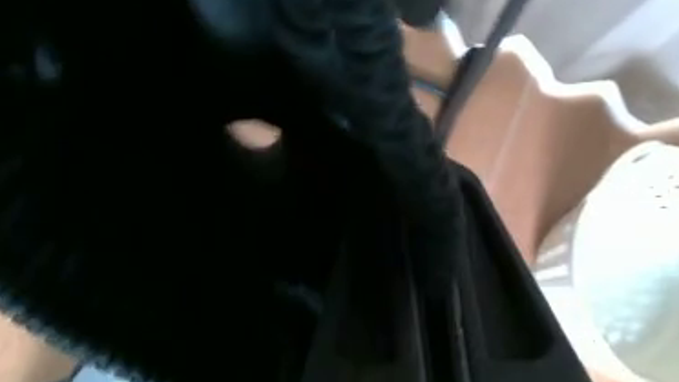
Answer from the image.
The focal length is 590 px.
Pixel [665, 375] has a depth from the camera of 1009mm.
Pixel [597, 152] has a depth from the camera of 1217mm.
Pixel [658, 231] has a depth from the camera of 1145mm.
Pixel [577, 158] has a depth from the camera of 1214mm.
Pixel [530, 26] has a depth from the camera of 1175mm.
